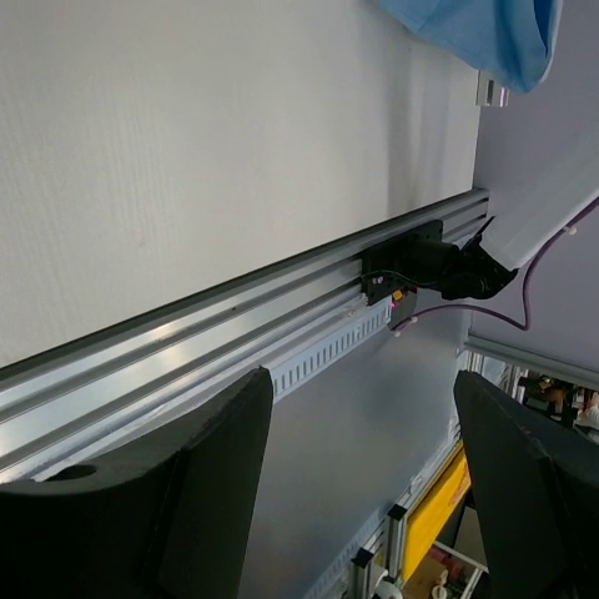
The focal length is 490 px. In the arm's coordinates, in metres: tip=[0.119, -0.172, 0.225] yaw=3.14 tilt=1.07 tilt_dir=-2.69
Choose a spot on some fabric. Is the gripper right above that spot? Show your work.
Fabric: at (506, 38)
Where the gripper would land: (15, 239)
Offset right in the picture ~ 0.378 m
Offset up in the picture ~ 0.103 m
Picture right, in the arm's axes = (cos(yaw), sin(yaw)) = (cos(3.14), sin(3.14)) = (-1.000, 0.002)
Picture up, in the arm's axes = (-sin(yaw), cos(yaw)) = (-0.002, -1.000)
Move = offset right * picture right + offset up * picture up = 0.378 * (-1.000, 0.002) + 0.103 * (-0.002, -1.000) = (-0.378, -0.102) m
New position = tip + move = (0.119, -0.172) + (-0.378, -0.102) = (-0.259, -0.274) m
Length of the move = sqrt((-0.378)**2 + (-0.102)**2) = 0.392 m
Lined up (within 0.02 m)? 0.392 >= 0.02, so no
